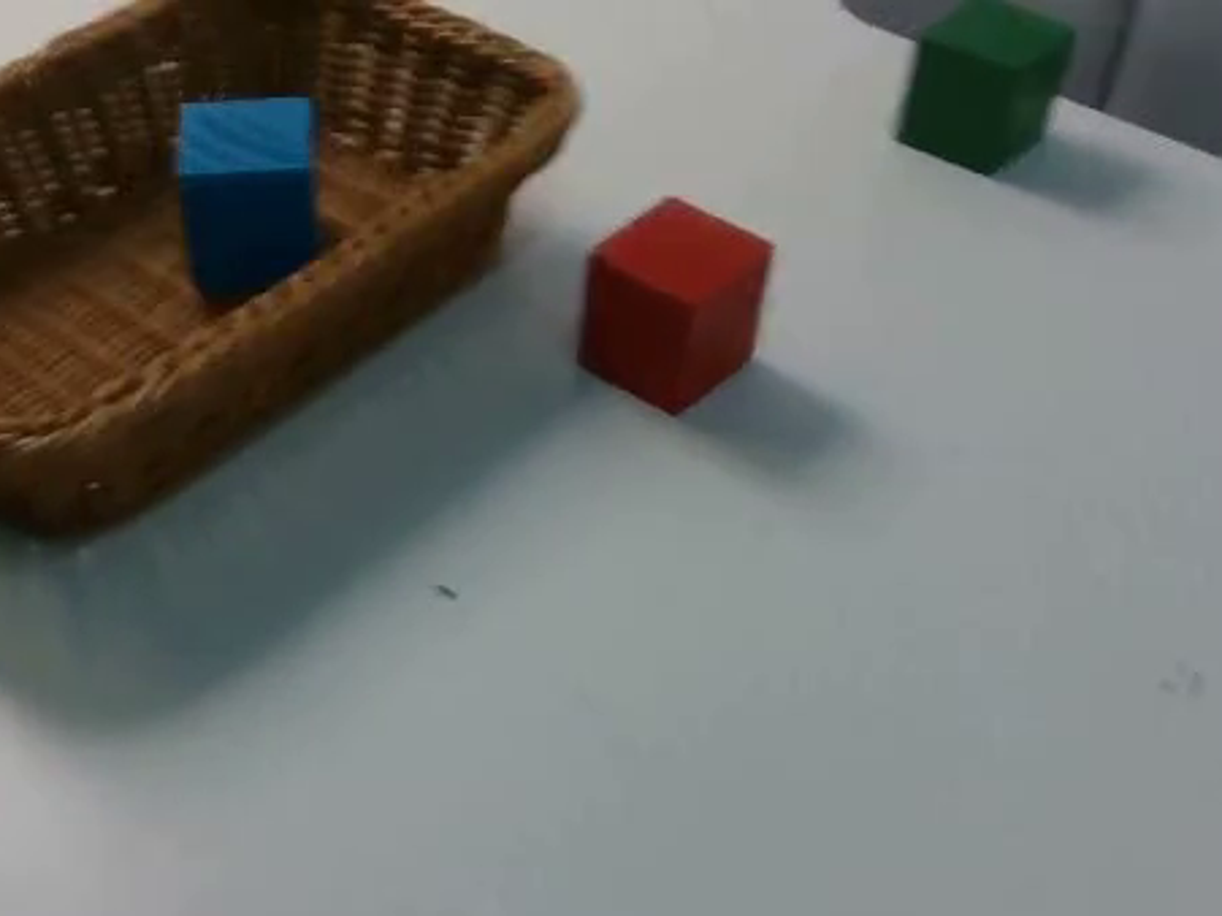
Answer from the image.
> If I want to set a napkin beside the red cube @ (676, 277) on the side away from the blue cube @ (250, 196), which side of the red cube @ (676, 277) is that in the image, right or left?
Right.
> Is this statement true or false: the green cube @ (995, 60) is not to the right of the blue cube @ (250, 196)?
False.
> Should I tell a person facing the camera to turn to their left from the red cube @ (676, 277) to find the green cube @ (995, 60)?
Yes.
